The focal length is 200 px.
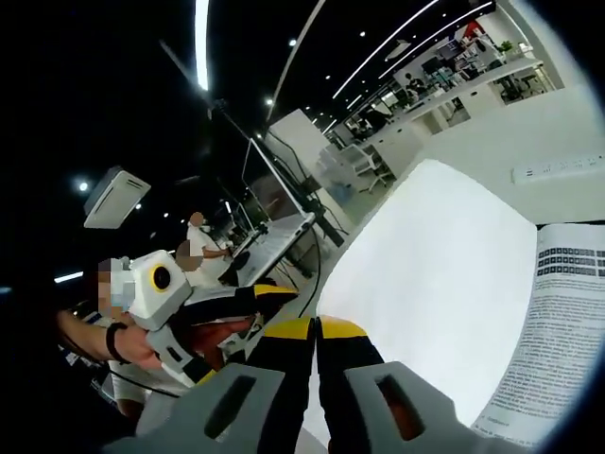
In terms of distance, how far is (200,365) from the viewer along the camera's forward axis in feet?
0.378

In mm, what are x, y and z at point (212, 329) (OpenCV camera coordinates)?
(-117, 118, 197)

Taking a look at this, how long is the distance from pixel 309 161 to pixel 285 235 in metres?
3.970

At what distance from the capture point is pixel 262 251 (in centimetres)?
58.1

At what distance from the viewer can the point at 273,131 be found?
411.3 cm

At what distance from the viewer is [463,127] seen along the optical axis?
0.553 m

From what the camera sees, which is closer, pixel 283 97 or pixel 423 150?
pixel 423 150

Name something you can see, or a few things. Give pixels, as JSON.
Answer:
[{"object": "printed page", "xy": [558, 313]}, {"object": "blank page", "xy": [444, 256]}]

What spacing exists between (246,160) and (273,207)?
6.96 inches

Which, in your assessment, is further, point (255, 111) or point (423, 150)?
point (255, 111)

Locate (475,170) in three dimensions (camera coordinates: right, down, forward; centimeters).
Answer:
(37.8, -13.8, 32.5)

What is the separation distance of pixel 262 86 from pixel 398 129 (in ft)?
8.433

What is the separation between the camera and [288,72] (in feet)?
9.409

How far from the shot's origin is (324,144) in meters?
4.271

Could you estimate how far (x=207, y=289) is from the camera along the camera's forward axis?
20.7 centimetres

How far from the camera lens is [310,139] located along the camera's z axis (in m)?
4.248

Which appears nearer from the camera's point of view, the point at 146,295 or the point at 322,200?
the point at 146,295

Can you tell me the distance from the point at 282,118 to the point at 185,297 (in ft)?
16.515
